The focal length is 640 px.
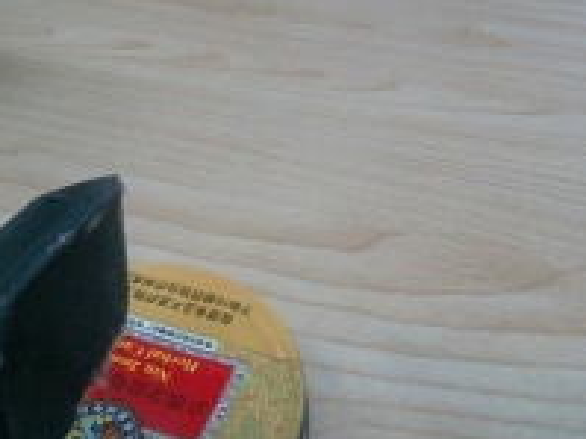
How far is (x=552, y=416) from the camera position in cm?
15.2

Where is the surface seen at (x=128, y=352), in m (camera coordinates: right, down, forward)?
(-0.034, 0.027, 0.135)

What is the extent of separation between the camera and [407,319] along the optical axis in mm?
175

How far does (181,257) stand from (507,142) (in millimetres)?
134

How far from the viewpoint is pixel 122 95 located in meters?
0.263

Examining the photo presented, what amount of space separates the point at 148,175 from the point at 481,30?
199 millimetres

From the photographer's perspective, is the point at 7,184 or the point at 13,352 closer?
the point at 13,352

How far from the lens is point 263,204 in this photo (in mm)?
211

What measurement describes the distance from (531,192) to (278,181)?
0.289 feet

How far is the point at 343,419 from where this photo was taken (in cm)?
15.1

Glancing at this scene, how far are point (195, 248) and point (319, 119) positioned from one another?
8.7cm

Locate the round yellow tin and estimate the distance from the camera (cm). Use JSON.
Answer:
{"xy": [175, 419], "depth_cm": 12.2}

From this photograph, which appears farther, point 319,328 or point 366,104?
point 366,104

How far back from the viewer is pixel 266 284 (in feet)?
0.602

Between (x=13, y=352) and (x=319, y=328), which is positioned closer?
(x=13, y=352)

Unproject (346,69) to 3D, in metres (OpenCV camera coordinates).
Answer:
(0.024, -0.068, 0.288)

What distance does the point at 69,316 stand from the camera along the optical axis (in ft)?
0.256

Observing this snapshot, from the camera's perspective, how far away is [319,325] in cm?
17.3
